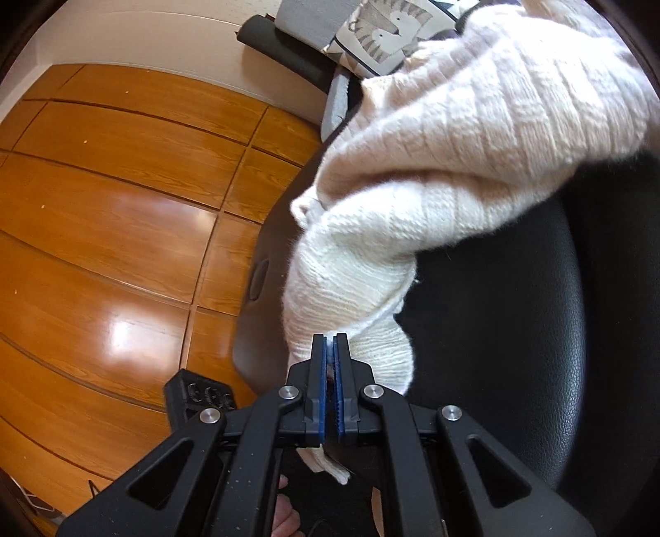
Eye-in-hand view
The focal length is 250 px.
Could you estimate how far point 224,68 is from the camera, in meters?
0.977 m
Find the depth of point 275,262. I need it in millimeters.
625 mm
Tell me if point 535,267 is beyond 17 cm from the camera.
No
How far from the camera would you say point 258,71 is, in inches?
40.0 in
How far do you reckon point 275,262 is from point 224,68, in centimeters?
124.3 cm
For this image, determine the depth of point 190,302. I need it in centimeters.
83.1 cm
